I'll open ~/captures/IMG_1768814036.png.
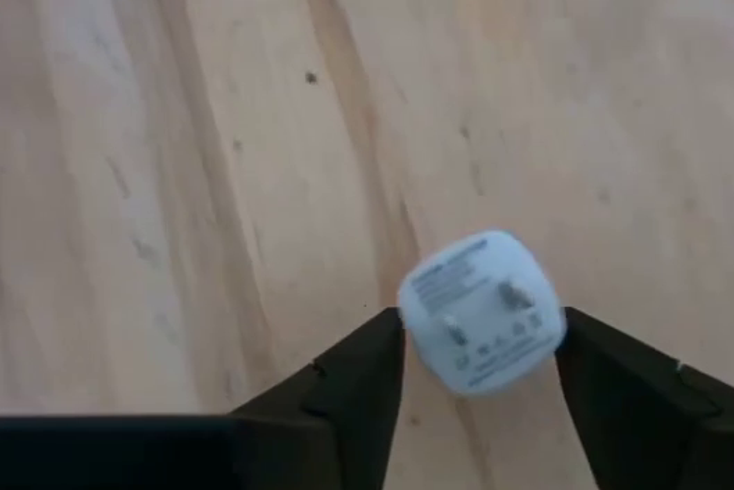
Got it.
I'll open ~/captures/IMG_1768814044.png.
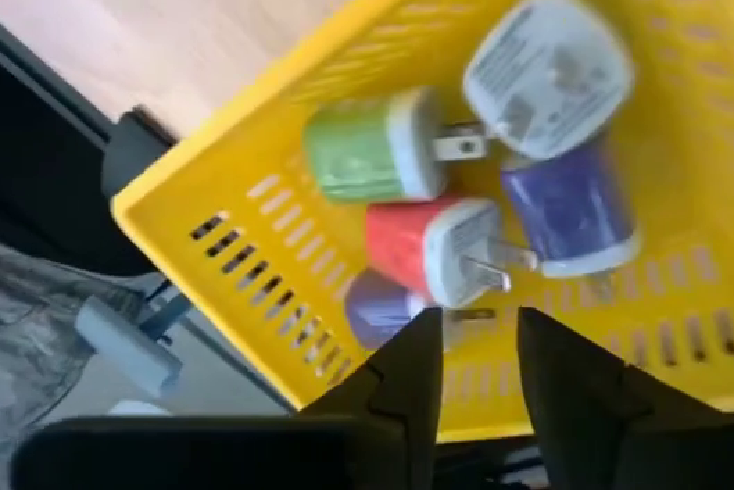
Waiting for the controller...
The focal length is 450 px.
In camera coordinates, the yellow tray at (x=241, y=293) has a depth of 14.9 cm.
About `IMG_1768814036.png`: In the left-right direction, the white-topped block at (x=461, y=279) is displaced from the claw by 0.5 cm left.
